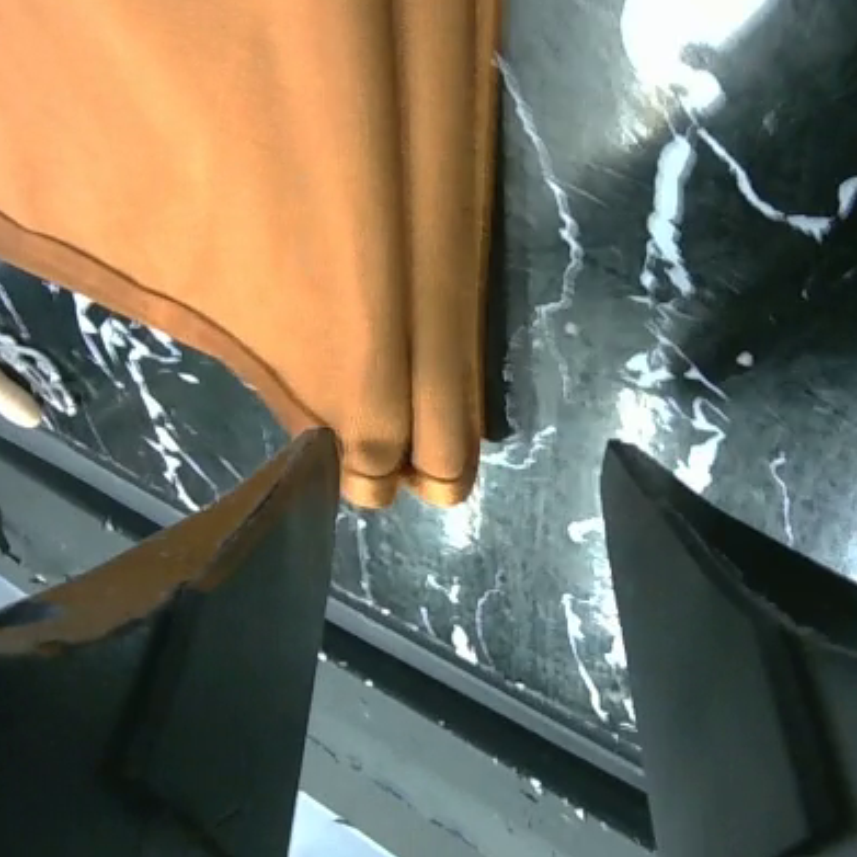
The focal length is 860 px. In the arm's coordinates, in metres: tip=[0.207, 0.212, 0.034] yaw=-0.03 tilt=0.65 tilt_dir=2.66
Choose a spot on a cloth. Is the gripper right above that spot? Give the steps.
Cloth: at (163, 58)
Spot straight below the gripper: (539, 382)
Error right in the picture: about -0.086 m
Error up in the picture: about 0.051 m
Picture right, in the arm's axes = (cos(yaw), sin(yaw)) = (cos(-0.03), sin(-0.03)) = (1.000, -0.030)
Picture up, in the arm's axes = (-sin(yaw), cos(yaw)) = (0.030, 1.000)
Move = error right * picture right + error up * picture up = -0.086 * (1.000, -0.030) + 0.051 * (0.030, 1.000) = (-0.084, 0.054) m
New position = tip + move = (0.207, 0.212) + (-0.084, 0.054) = (0.123, 0.266) m
Distance to move = sqrt((-0.084)^2 + 0.054^2) = 0.100 m
Lined up (within 0.02 m)? 0.100 >= 0.02, so no
